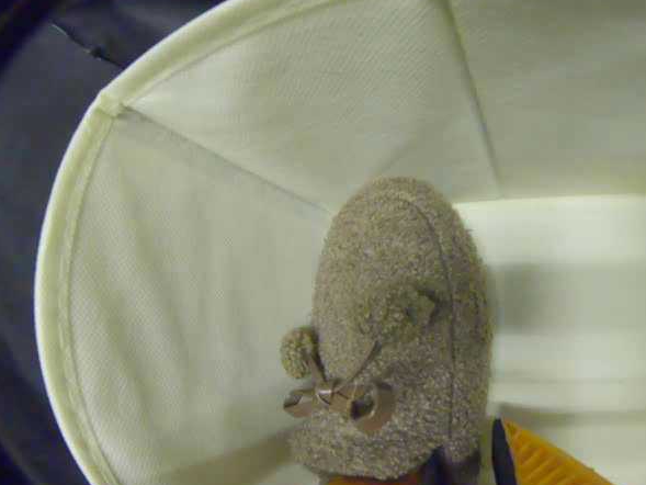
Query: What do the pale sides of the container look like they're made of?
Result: cream-coloured fabric
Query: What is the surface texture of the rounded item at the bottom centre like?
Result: fuzzy and nubbly
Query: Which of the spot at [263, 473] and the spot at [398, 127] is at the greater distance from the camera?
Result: The spot at [263, 473]
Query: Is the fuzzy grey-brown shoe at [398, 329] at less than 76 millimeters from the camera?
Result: No
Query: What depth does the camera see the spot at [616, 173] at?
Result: Approximately 106 millimeters
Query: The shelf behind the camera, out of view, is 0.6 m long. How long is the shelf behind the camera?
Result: 0.6 m
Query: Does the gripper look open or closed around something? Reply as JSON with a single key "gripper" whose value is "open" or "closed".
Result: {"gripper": "closed"}
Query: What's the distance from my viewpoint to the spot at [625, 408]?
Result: Approximately 97 millimeters
